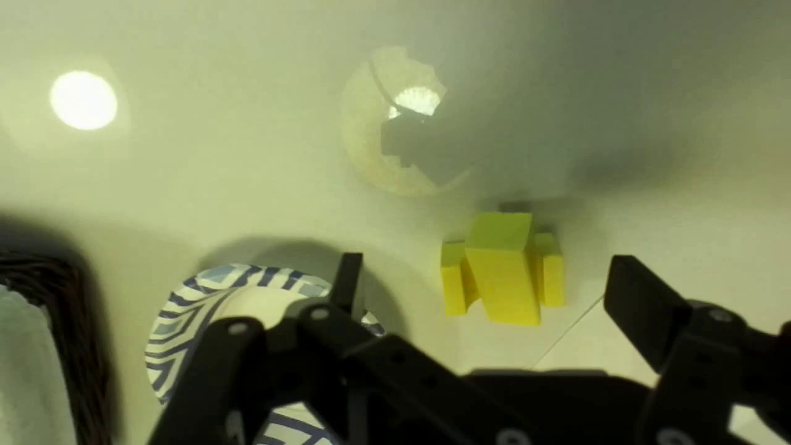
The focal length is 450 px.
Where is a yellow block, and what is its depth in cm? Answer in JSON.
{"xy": [550, 264], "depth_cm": 21.8}
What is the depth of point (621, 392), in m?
0.09
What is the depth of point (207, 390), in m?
0.09
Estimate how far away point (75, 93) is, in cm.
23.4
